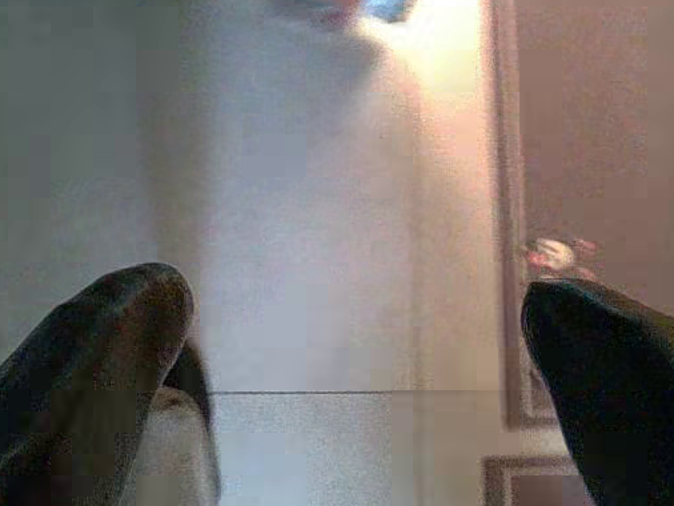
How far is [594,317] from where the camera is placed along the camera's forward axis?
8.3 cm

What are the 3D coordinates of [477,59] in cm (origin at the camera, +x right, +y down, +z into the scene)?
(17.4, -24.1, 67.3)

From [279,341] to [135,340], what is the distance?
1.797 feet

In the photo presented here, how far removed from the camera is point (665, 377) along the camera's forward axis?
2.74 inches

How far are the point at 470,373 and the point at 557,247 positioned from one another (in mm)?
188

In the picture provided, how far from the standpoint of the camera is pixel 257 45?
24.62 inches

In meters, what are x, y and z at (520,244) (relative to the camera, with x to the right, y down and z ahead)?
(0.221, -0.011, 0.667)

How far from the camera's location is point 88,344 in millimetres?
68

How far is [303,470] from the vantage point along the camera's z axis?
611 millimetres

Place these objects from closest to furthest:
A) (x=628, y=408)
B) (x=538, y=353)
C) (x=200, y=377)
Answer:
1. (x=628, y=408)
2. (x=538, y=353)
3. (x=200, y=377)

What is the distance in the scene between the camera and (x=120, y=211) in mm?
590

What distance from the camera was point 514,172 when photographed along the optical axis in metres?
0.670

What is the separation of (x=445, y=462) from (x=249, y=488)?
0.744 feet

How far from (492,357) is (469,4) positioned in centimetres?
43.9

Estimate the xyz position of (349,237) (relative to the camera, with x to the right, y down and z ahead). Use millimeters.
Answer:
(14, -18, 635)

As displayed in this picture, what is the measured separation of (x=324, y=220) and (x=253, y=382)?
0.662 feet

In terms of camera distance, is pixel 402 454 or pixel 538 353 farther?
pixel 402 454

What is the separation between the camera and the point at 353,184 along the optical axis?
64.0cm

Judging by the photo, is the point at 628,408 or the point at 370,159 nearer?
the point at 628,408

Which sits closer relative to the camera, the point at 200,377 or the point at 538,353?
the point at 538,353

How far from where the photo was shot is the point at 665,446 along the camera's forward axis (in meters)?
0.069

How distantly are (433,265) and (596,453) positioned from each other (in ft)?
1.879

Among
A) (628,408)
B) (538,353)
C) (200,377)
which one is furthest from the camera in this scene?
(200,377)
